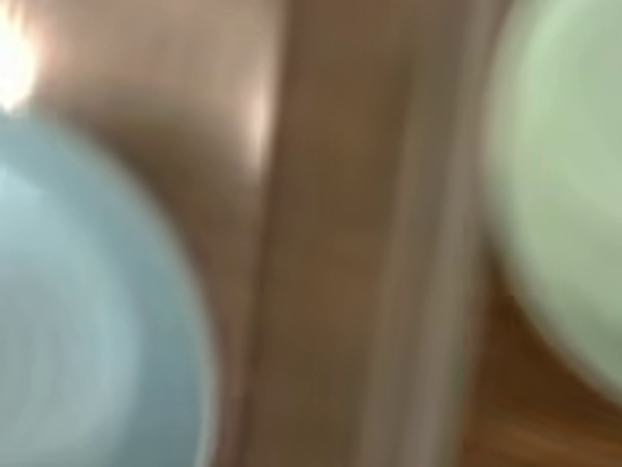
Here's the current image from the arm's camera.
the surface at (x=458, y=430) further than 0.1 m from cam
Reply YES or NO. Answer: YES
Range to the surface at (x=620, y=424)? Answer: 0.270 m
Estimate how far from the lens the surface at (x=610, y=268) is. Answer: 0.265 m
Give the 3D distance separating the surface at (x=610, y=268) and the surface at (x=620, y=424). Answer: 0.038 m
